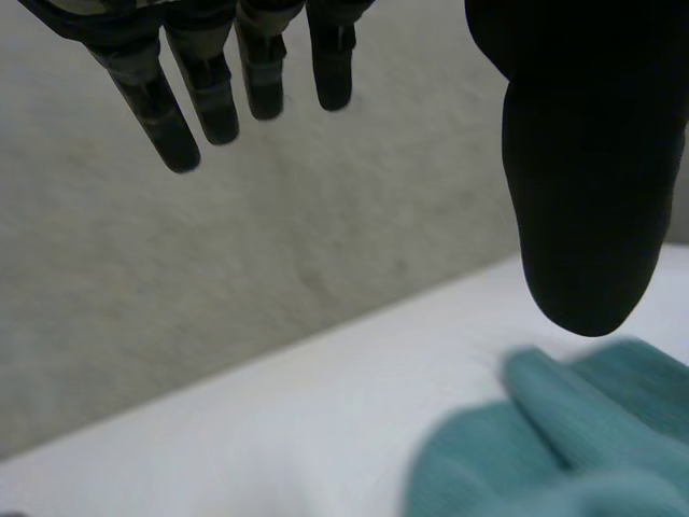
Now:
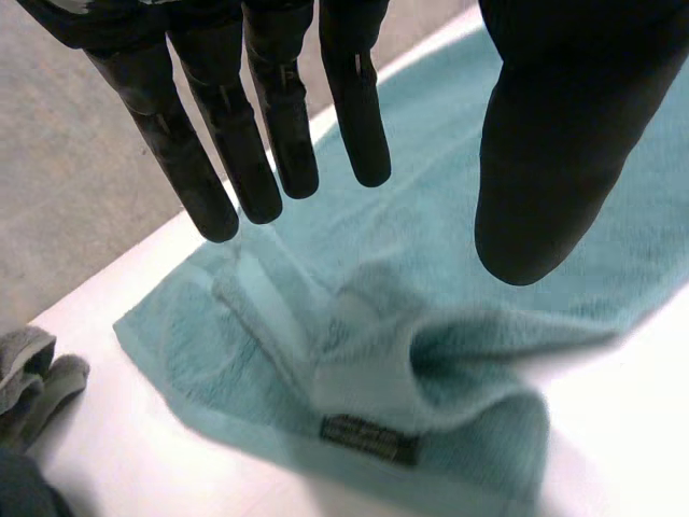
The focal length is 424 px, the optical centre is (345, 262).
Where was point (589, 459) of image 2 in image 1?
out of view
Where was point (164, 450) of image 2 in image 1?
out of view
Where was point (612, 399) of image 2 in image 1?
out of view
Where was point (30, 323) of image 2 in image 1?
out of view
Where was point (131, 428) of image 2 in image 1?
out of view
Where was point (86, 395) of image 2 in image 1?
out of view
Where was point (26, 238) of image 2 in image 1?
[29, 370]
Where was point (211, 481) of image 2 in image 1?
out of view
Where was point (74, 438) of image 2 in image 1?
out of view
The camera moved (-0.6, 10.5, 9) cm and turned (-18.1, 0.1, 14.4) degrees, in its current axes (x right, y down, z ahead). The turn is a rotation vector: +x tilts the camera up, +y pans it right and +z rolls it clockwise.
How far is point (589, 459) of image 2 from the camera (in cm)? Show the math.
Match in image 1: out of view, so can't triangulate
Estimated depth ≈ 15.4 cm
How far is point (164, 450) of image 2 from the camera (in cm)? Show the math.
Match in image 1: out of view, so can't triangulate
Estimated depth ≈ 25.1 cm
